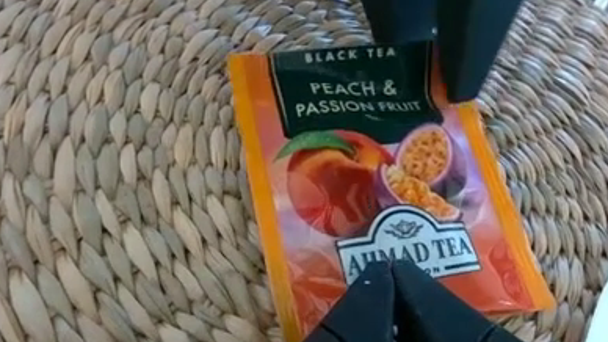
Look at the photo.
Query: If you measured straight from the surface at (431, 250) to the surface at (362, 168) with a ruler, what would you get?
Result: 2.4 cm
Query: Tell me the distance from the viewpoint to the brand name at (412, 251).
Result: 10.6 cm
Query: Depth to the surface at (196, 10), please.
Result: 14.2 cm
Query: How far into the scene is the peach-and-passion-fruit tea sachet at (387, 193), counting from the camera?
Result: 11.3 cm
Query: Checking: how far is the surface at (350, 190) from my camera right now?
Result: 11.3 cm
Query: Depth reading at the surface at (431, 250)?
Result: 10.7 cm
